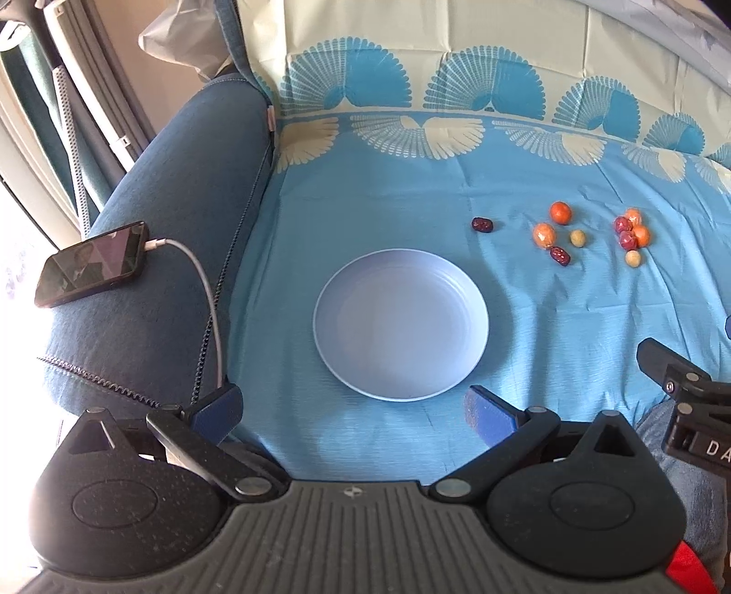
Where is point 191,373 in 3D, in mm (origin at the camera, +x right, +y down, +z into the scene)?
(-168, 70, 316)

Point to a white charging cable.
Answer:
[209, 292]

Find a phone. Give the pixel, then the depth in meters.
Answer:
(94, 263), 0.275 meters

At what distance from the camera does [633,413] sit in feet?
0.941

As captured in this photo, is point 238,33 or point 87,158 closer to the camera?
point 238,33

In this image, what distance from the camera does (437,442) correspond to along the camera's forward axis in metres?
0.319

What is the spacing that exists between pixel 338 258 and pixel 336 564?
42.3cm

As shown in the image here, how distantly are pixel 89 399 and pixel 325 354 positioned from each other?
0.242 metres

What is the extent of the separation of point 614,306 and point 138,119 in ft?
3.932

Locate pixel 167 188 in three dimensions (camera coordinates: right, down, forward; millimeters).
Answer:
(-232, -145, 358)

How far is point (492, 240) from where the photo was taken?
448 mm

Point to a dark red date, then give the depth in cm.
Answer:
(482, 224), 45.3 cm

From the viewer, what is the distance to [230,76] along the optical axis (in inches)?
21.85

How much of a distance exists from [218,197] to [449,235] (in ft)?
1.060

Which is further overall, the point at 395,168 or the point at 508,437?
the point at 395,168

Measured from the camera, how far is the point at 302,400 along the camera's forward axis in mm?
350

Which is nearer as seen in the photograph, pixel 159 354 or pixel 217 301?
pixel 159 354

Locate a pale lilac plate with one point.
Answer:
(401, 274)

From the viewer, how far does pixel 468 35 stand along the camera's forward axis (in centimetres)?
47.0

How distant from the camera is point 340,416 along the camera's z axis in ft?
1.118

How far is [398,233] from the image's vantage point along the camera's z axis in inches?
18.56

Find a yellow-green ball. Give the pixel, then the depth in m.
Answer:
(578, 238), 0.415 m
